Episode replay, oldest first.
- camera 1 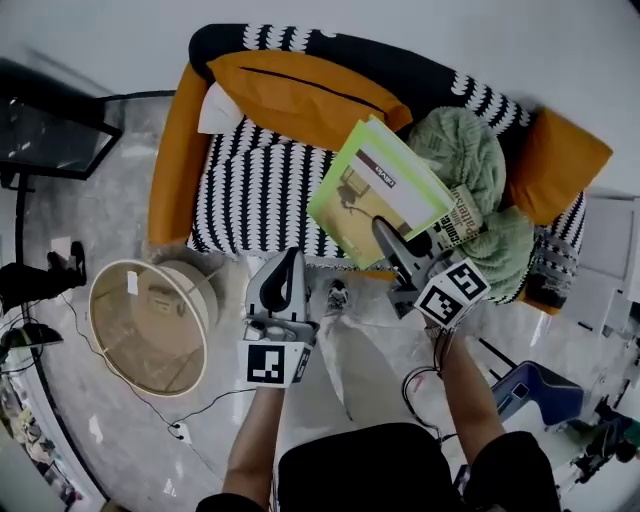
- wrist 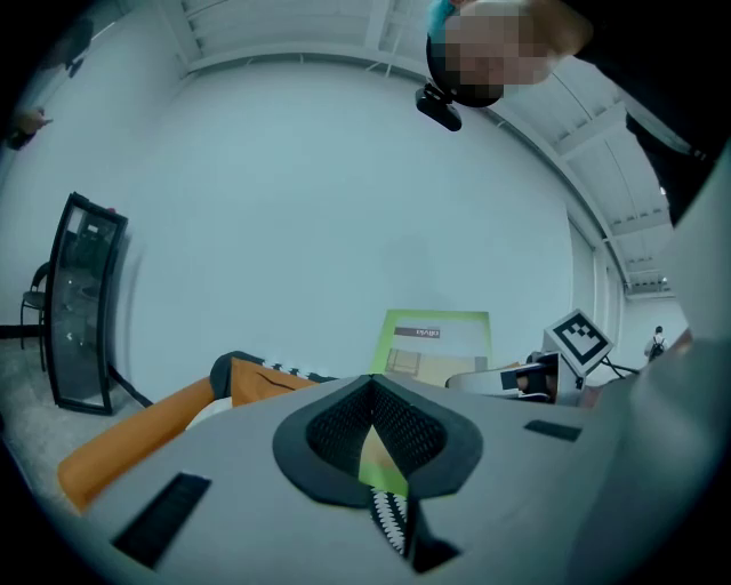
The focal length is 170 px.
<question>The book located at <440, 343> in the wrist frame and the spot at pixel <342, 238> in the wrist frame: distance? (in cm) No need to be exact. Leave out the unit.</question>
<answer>57</answer>
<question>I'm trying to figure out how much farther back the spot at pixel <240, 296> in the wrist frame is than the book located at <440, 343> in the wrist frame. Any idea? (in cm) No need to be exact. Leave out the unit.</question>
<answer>37</answer>
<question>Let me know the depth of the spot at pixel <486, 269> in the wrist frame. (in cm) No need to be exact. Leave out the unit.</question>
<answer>77</answer>
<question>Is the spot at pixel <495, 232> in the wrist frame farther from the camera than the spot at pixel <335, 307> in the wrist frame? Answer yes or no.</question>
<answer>Yes.</answer>
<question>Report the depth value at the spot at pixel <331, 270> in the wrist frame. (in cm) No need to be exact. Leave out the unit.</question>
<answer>66</answer>
